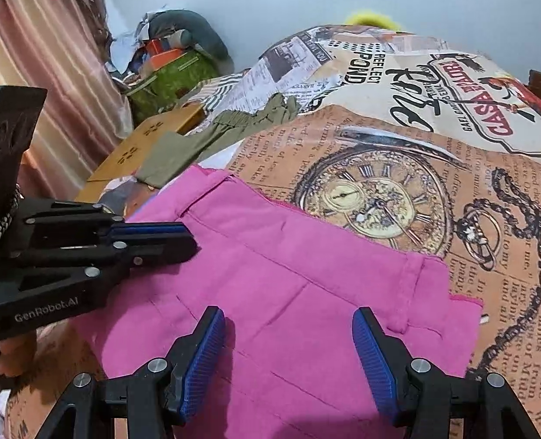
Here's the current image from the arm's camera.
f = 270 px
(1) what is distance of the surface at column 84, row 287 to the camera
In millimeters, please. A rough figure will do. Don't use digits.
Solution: ninety-seven millimetres
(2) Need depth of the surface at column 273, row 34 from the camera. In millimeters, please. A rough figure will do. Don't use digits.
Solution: one thousand three hundred seven millimetres
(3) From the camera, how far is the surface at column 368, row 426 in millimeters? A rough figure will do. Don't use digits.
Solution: seventy-five millimetres
